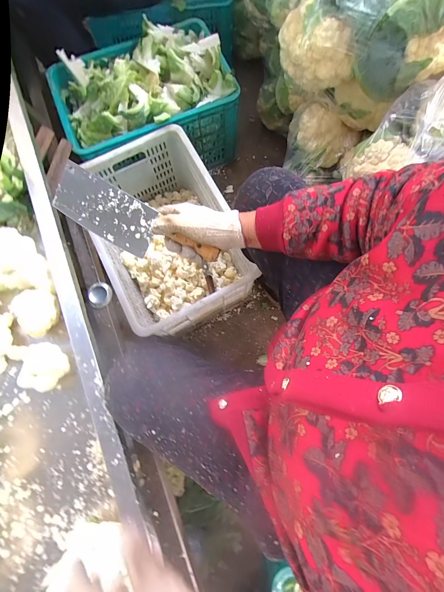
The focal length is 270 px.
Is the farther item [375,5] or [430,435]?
[375,5]

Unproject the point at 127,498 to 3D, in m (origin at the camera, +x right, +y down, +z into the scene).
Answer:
(-0.140, 0.302, 0.408)

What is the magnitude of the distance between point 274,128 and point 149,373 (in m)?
1.04

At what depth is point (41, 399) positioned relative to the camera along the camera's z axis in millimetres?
509

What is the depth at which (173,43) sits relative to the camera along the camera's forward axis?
0.81 metres

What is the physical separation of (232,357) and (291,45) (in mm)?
783

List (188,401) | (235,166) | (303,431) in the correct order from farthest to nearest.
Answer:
(235,166) → (188,401) → (303,431)

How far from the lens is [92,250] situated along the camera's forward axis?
72.5cm

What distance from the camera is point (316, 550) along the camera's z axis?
206 mm

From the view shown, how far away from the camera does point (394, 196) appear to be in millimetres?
320

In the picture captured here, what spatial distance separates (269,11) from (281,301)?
81.7 centimetres

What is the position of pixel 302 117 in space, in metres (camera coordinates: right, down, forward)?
(0.221, -0.489, 0.750)

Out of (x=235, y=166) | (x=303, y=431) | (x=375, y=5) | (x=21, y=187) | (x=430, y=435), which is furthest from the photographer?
(x=235, y=166)

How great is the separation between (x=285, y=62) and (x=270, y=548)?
2.848 feet

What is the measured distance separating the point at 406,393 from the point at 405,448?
31 millimetres

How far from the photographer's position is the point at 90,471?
478 millimetres

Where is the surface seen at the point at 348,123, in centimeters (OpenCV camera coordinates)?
(32.0, -43.7, 69.4)

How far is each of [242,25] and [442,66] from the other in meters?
0.90

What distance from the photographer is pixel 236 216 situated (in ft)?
1.41

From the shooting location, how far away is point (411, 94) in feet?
1.60

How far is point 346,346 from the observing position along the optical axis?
0.23 metres

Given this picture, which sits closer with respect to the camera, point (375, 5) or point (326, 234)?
point (326, 234)

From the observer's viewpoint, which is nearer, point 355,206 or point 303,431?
point 303,431
